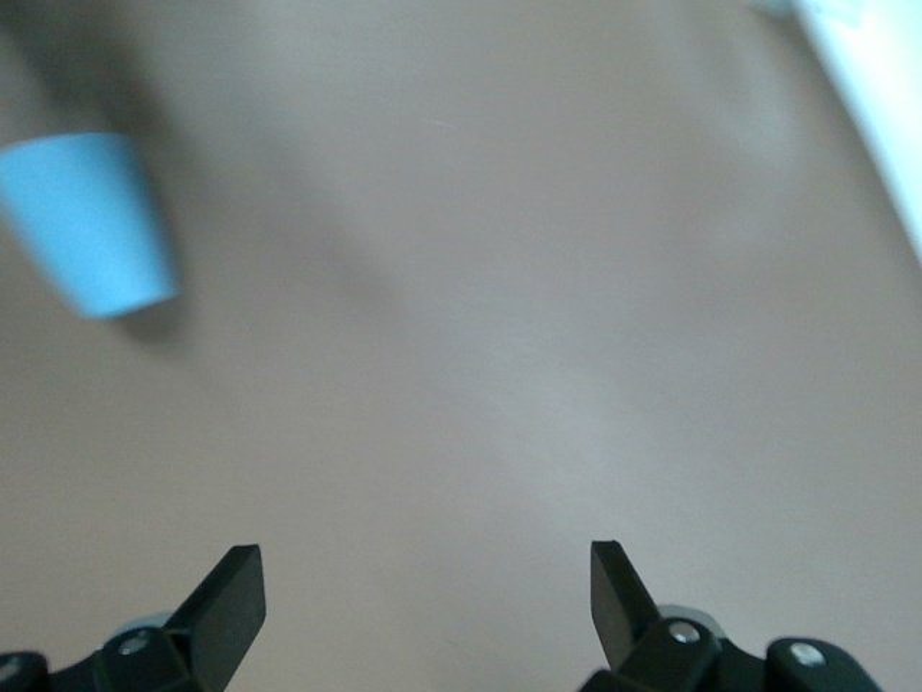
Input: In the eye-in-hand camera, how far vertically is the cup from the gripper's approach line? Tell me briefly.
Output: Should be 12.0 centimeters up.
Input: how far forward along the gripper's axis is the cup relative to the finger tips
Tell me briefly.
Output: 20.0 centimeters ahead.
